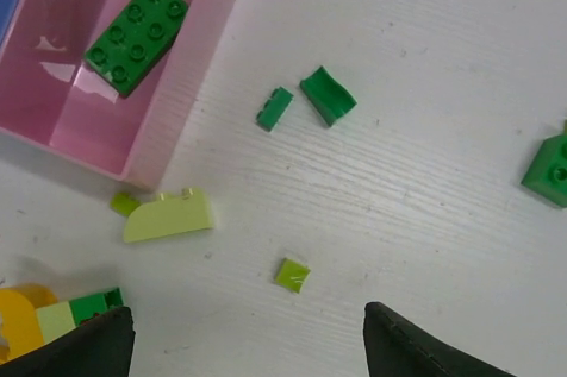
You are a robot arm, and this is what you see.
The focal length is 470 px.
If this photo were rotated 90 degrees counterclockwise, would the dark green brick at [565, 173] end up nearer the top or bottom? top
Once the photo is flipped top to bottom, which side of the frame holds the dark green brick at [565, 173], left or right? right
